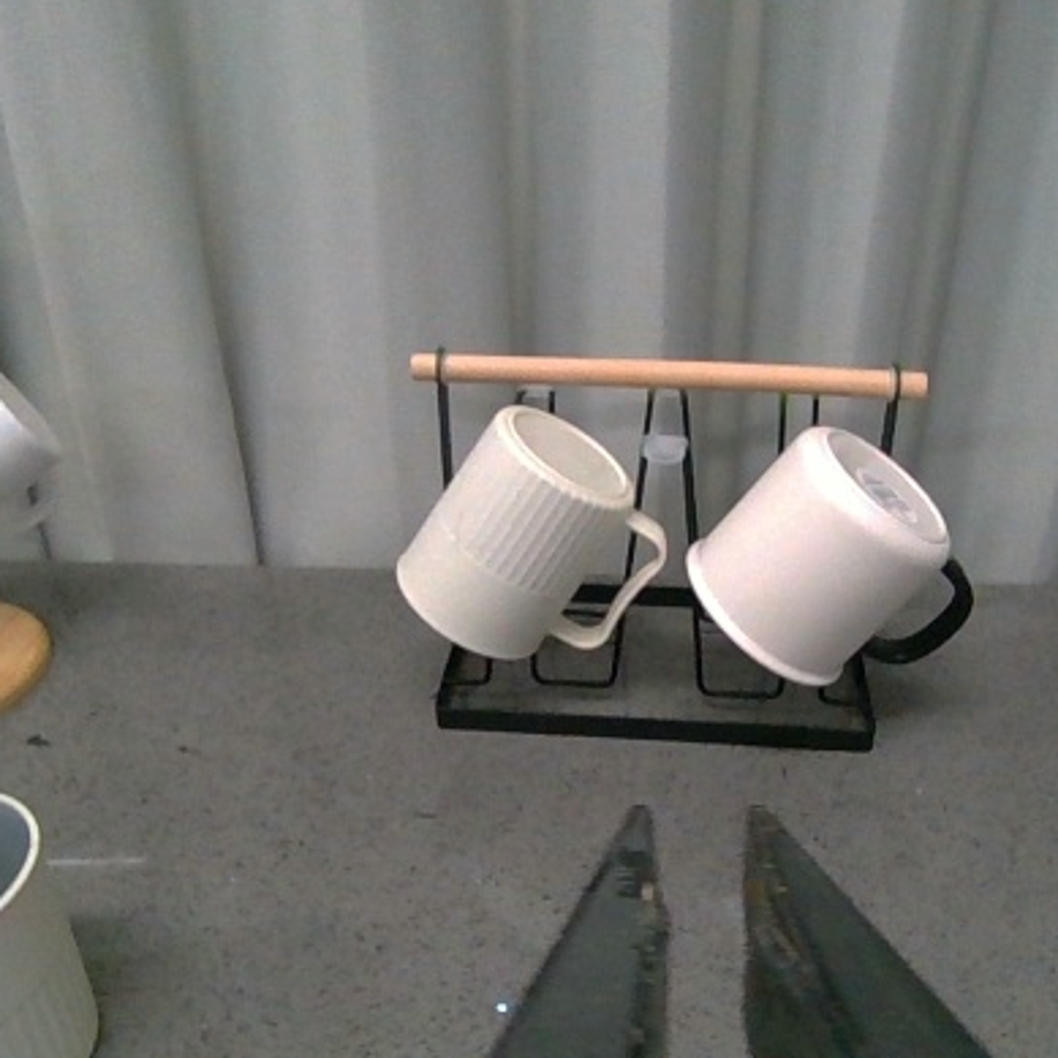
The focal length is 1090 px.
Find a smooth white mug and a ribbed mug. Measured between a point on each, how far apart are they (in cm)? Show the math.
Smooth white mug: pixel (825, 558), depth ≈ 46.3 cm
Ribbed mug: pixel (523, 531), depth ≈ 48.1 cm
Offset across the image ≈ 13.0 cm
Depth offset = 48.1 − 46.3 = 1.8 cm
Straight-line distance = √(offset across the image² + depth offset²) = √(13.0² + 1.8²) = 13.1 cm
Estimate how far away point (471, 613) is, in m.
0.501
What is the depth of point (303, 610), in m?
0.664
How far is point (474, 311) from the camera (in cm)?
62.5
